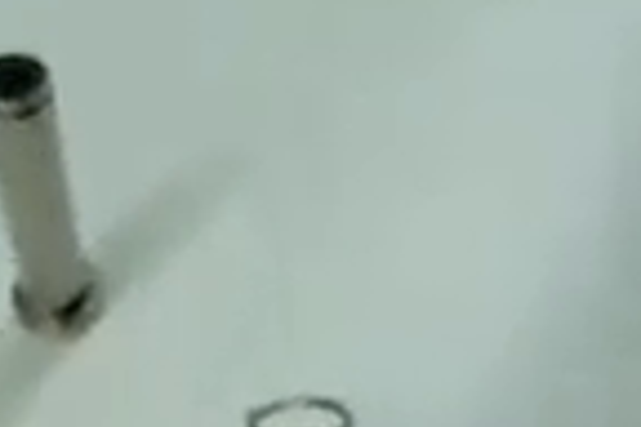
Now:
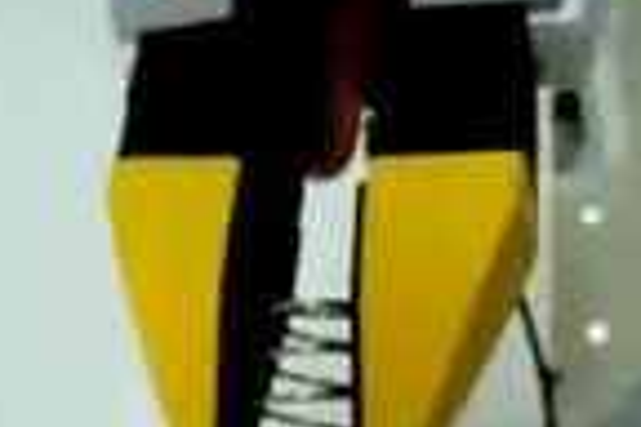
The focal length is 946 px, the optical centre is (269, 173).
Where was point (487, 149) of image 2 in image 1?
moved
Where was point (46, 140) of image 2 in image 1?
out of view
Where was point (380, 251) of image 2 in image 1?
moved
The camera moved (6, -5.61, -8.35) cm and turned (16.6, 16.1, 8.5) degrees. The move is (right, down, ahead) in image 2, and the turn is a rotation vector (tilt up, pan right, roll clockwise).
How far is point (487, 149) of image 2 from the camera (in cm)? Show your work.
In image 1: it moved, so can't triangulate
Depth by eye ~ 11.7 cm
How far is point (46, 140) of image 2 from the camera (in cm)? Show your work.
In image 1: out of view, so can't triangulate
Depth by eye ~ 49.5 cm
